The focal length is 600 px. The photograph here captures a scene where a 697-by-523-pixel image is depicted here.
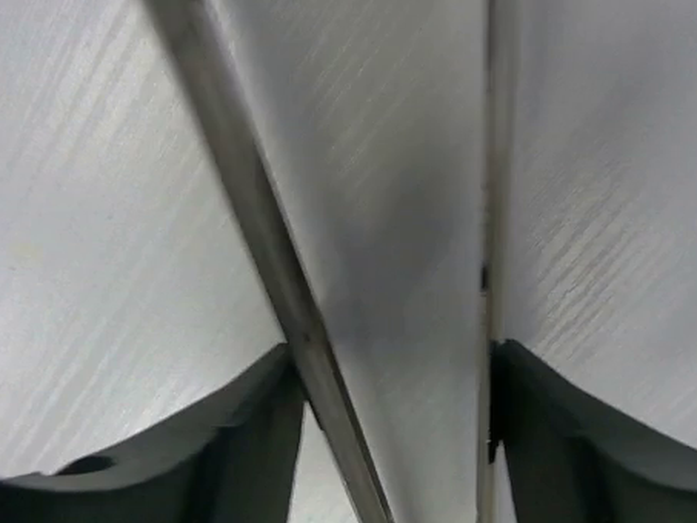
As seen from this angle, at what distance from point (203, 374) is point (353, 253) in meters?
0.05

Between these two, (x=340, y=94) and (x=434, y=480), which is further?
(x=434, y=480)

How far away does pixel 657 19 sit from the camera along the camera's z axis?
112 millimetres

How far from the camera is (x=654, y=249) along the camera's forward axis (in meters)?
0.13

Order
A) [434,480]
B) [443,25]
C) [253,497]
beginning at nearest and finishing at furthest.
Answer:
[253,497] < [443,25] < [434,480]

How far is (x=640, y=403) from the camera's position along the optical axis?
5.86 inches

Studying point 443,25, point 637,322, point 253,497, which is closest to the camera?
point 253,497

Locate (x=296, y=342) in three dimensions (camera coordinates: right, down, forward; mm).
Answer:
(-13, 20, 150)

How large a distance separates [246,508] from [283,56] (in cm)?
8.5

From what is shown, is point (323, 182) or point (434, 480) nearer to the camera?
point (323, 182)

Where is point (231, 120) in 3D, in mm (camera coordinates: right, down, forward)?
(-24, -29, 129)

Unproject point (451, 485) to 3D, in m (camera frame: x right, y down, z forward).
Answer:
(0.029, 0.063, 0.165)

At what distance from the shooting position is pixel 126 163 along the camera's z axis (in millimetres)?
136

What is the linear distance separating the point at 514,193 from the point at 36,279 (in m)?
0.11

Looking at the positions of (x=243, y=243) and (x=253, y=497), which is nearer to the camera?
(x=253, y=497)

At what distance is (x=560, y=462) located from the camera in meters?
0.08

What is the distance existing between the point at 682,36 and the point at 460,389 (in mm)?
94

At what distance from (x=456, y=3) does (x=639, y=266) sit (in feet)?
0.23

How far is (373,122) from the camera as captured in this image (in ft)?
0.41

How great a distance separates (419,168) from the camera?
5.10 inches

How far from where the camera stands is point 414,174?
5.13 inches

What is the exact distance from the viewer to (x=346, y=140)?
12.9 centimetres

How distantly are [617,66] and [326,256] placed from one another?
2.90 inches
